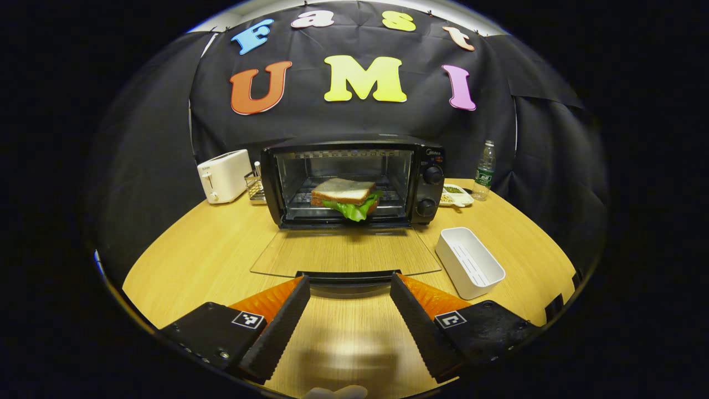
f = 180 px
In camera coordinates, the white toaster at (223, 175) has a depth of 426 millimetres.
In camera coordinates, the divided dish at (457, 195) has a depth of 463 millimetres.
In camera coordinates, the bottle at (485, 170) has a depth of 409 millimetres.
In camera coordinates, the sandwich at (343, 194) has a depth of 318 millimetres.
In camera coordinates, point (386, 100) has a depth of 575 millimetres.
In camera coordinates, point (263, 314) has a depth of 76 millimetres.
